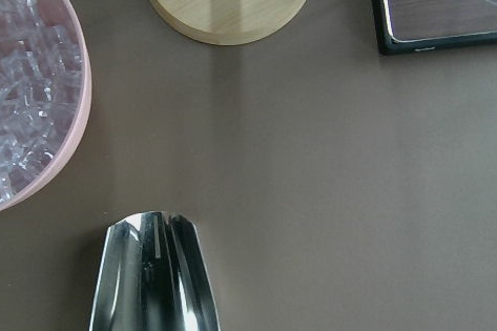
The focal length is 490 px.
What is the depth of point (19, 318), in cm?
40.0
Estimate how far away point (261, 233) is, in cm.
39.7
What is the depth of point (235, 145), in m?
0.404
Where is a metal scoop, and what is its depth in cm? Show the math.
Location: (153, 317)
Edge pixels: (90, 322), (219, 327)
Apparent size = √((219 − 90)² + (327 − 322)²) = 129 px
Actual size ≈ 9.7 cm
Distance = focal length × actual size / apparent size = 490 × 9.7 / 129 = 36.8 cm
